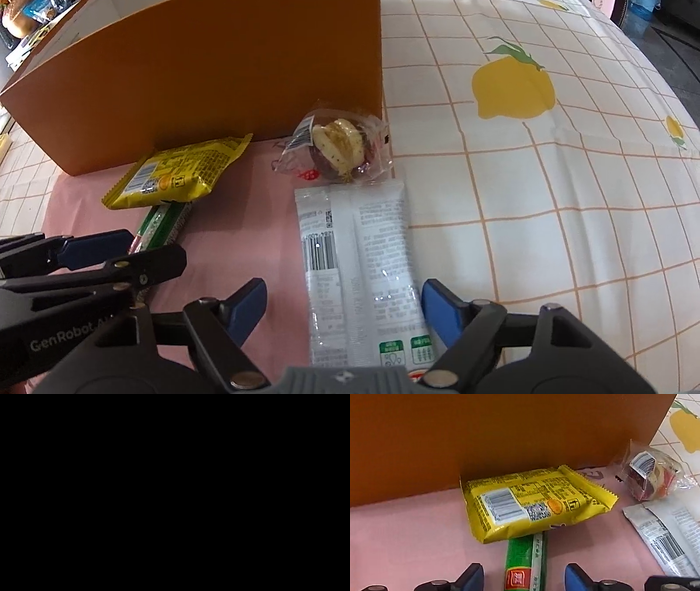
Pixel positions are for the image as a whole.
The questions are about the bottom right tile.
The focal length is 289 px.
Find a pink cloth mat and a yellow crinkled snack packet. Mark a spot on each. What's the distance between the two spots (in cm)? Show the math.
Pink cloth mat: pixel (368, 553), depth ≈ 16.3 cm
Yellow crinkled snack packet: pixel (534, 502), depth ≈ 16.3 cm
Gap in the image plane ≈ 11.0 cm
Depth gap = 16.3 − 16.3 = 0.0 cm
Distance = √(gap in the image plane² + depth gap²) = √(11.0² + 0.0²) = 11.0 cm
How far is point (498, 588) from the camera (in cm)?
16.5
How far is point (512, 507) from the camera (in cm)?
15.9
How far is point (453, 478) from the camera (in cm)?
19.5
